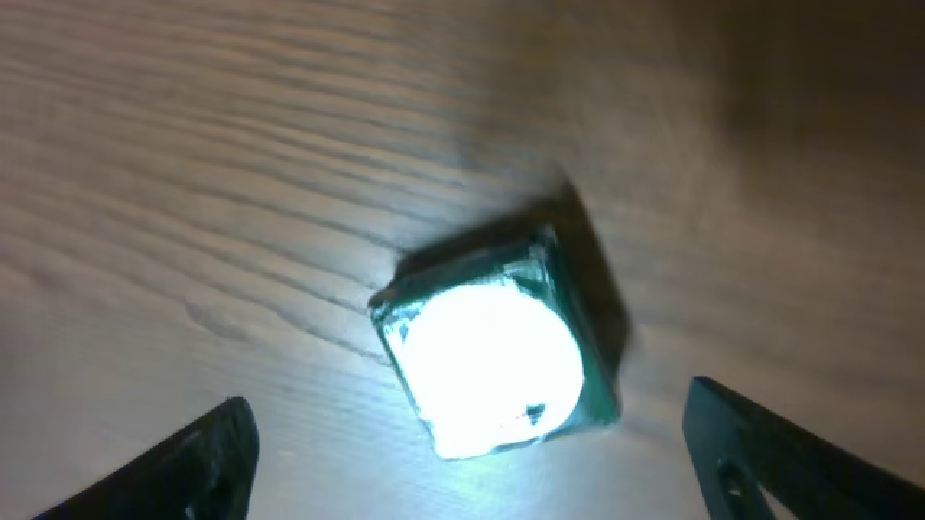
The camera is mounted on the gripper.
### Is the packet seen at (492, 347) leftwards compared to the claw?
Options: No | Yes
No

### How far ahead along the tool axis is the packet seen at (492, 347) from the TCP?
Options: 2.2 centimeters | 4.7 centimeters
4.7 centimeters

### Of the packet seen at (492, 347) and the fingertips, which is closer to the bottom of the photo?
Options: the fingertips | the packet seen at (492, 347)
the fingertips

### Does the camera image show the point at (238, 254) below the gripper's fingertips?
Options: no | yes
no

